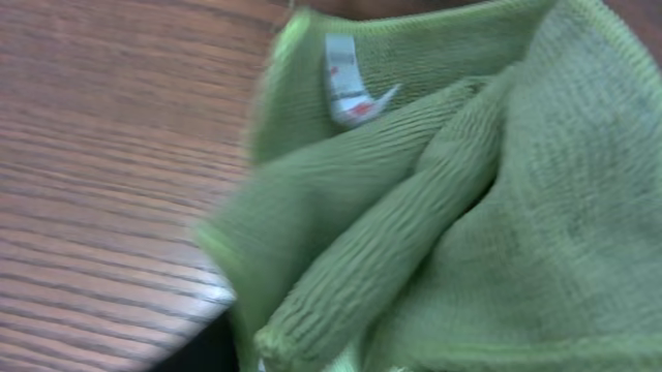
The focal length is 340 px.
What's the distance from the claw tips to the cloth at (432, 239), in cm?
3.5
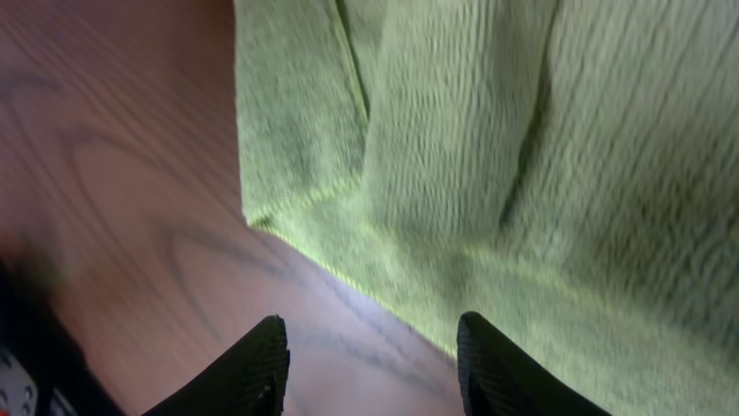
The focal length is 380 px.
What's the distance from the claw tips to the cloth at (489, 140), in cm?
6.8
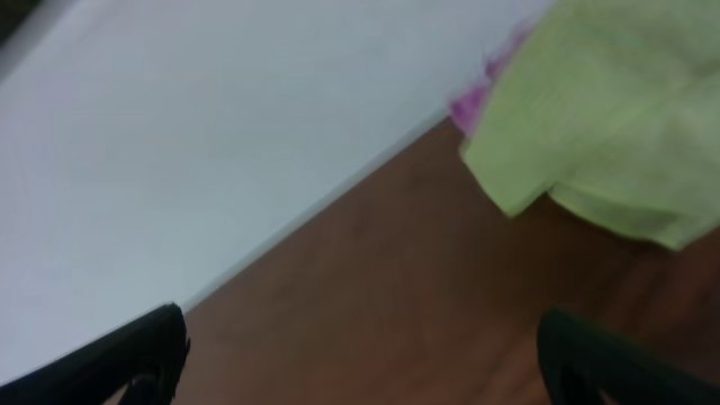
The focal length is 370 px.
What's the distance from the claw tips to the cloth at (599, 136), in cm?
28.5
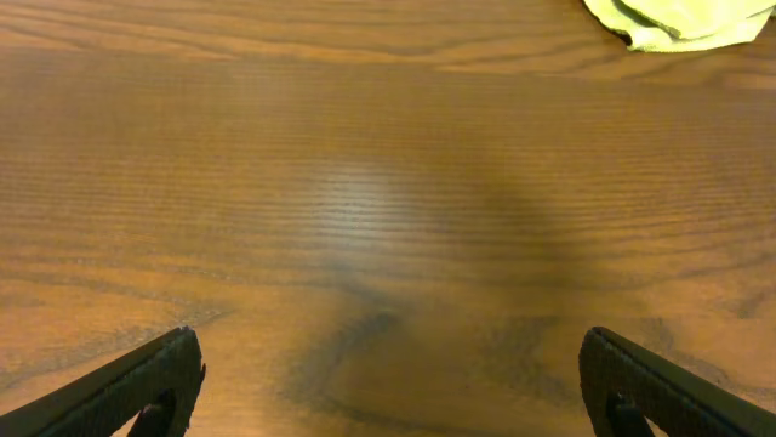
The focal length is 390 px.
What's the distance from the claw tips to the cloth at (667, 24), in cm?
36.4
